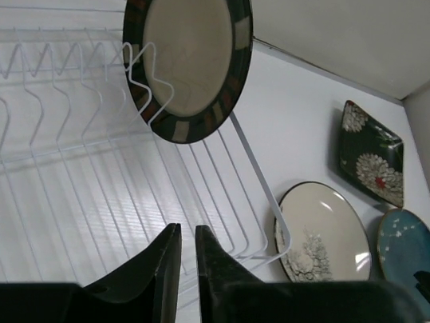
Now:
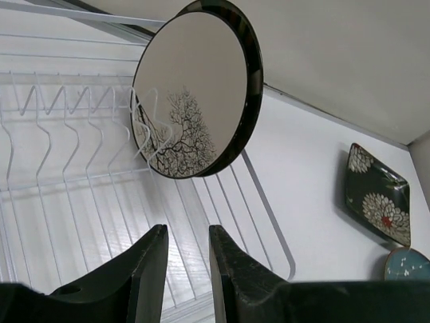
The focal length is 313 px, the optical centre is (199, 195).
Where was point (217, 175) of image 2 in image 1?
[204, 141]
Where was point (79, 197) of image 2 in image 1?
[52, 173]
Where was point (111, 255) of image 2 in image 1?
[93, 238]
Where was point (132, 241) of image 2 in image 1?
[113, 219]
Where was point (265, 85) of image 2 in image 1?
[254, 38]
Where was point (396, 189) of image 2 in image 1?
[390, 147]
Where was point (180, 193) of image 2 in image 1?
[164, 162]
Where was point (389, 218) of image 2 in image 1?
[383, 179]
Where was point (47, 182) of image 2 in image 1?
[12, 158]
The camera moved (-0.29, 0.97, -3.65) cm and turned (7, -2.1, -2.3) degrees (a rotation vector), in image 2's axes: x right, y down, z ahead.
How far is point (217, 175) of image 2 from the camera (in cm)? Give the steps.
Same point in image 1: (204, 141)
Lens distortion: small
Corrected for the turn = (204, 141) rotated by (-7, 2.1, 2.3) degrees = (217, 180)
Parallax in y = 180 - 175 = 5 px, too small to triangulate
Depth ≈ 52.2 cm
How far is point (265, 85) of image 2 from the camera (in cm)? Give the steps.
Same point in image 1: (254, 38)
Lens distortion: small
Corrected for the turn = (254, 38) rotated by (-7, 2.1, 2.3) degrees = (268, 85)
Parallax in x = 268 - 265 = 3 px, too small to triangulate
Depth ≈ 70.5 cm
